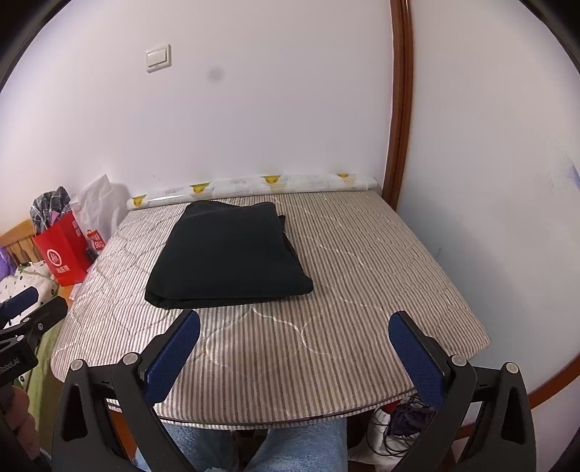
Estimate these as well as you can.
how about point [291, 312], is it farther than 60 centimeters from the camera No.
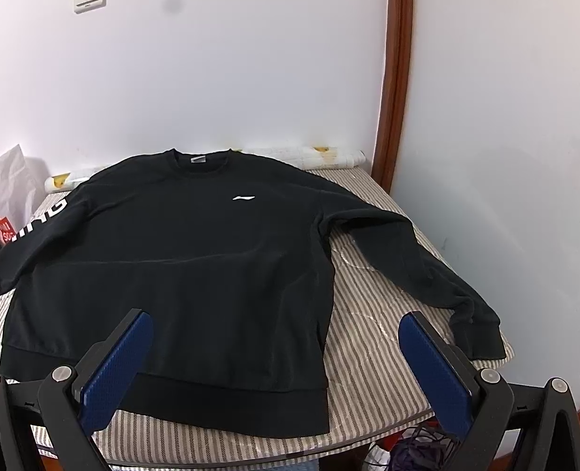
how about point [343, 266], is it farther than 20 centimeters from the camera Yes.
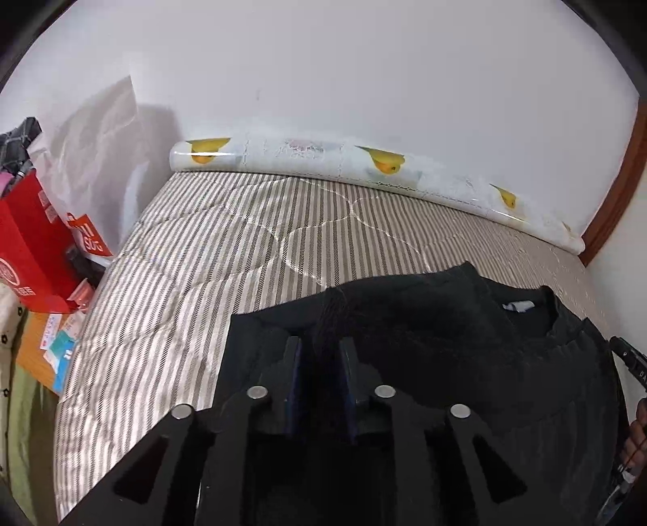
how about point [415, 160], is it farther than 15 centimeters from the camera Yes.
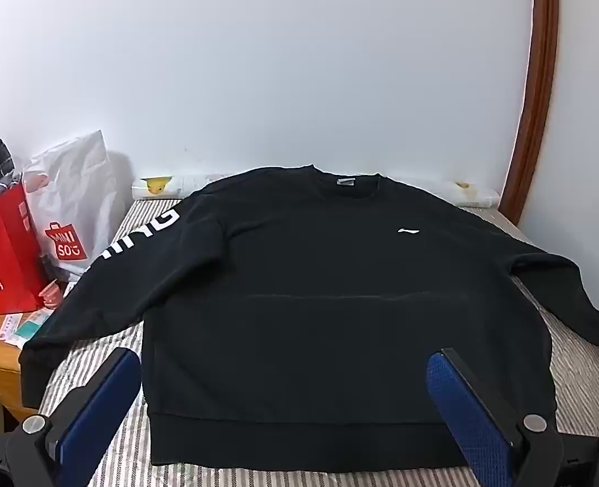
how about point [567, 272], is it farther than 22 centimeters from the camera Yes.
